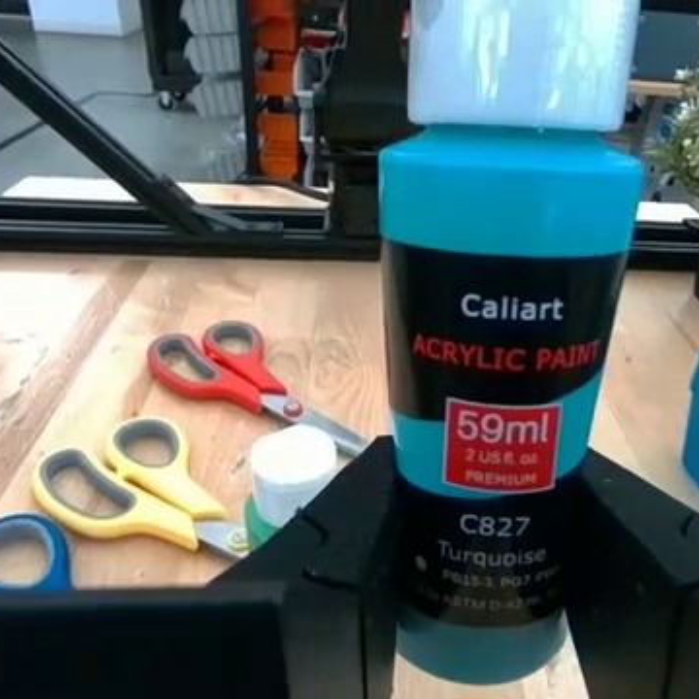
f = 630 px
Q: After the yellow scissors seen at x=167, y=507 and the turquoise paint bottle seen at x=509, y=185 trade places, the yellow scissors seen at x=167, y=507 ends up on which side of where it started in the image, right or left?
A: Right
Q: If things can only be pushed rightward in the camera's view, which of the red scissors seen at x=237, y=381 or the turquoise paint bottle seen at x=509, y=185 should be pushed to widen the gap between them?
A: The turquoise paint bottle
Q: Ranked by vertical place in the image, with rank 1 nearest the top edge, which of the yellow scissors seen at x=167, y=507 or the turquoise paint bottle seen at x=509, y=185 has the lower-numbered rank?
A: The turquoise paint bottle
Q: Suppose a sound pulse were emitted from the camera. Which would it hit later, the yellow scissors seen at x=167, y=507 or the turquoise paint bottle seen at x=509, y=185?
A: The yellow scissors
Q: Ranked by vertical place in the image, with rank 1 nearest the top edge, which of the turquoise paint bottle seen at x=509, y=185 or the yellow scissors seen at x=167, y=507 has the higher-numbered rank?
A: The yellow scissors
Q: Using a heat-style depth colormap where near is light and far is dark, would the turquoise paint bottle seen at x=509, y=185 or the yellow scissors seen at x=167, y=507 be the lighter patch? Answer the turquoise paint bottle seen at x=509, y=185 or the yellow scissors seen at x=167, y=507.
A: The turquoise paint bottle
